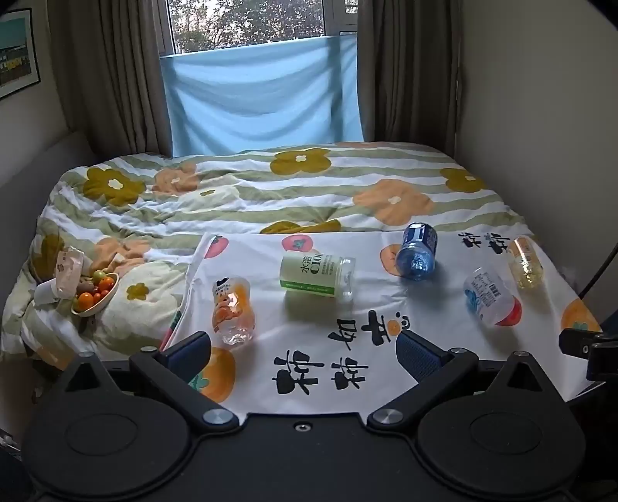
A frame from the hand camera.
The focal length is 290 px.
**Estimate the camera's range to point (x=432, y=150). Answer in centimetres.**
Around 133.0 centimetres.

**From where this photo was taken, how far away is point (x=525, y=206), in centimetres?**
Depth: 92.5 centimetres.

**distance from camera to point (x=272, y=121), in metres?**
About 1.512 metres from the camera.

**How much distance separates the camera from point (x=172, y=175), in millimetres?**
About 1232 millimetres.

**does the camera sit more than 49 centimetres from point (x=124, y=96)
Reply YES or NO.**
YES

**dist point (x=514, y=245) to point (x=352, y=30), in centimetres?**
147.7 centimetres or so.

